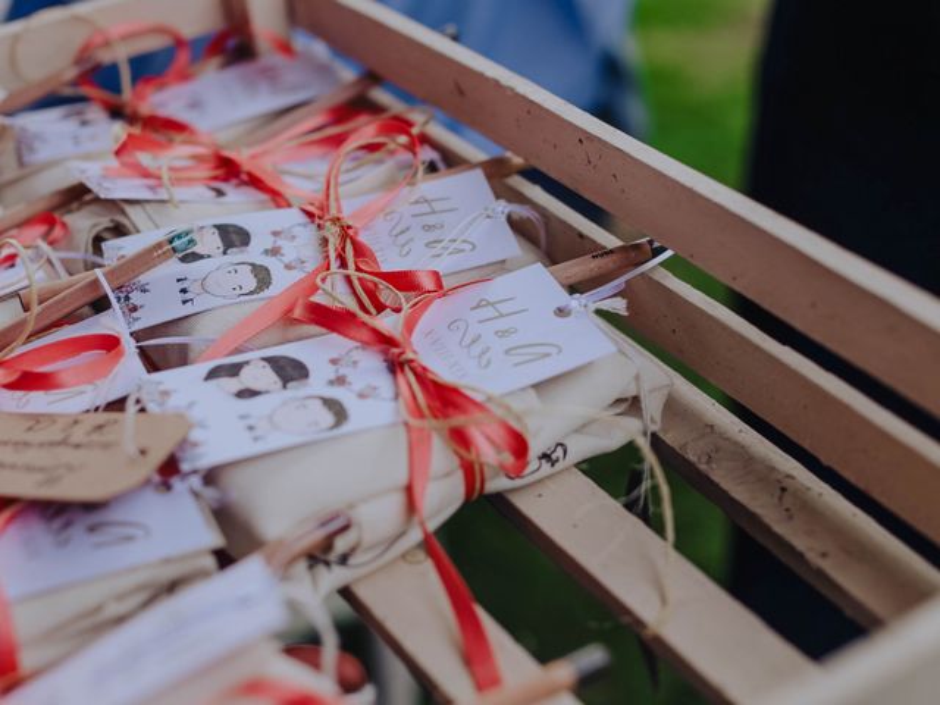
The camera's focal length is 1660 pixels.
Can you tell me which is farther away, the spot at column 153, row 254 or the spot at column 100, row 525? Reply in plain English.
The spot at column 153, row 254 is further.

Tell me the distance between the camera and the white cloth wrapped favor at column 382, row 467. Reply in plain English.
I'd estimate 52.9 centimetres.

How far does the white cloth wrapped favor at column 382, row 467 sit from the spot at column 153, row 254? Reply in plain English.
About 13.0 centimetres apart.

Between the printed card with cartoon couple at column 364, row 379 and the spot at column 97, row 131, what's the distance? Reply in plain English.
Straight line: 25.0 centimetres.

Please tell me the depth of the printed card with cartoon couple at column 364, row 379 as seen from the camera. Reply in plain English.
55.2 centimetres or so.

